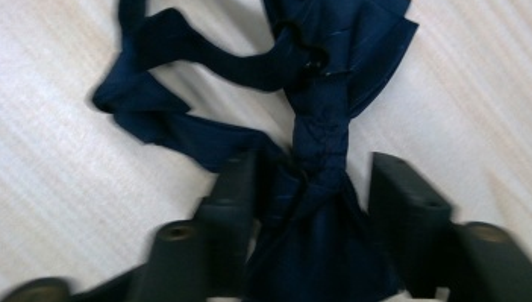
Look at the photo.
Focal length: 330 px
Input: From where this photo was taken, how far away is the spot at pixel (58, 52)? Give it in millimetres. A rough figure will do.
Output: Its depth is about 103 mm.
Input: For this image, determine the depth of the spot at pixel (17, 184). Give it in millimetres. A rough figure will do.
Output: Roughly 103 mm from the viewpoint.
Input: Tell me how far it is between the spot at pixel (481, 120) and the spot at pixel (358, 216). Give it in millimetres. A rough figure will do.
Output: That's roughly 64 mm.
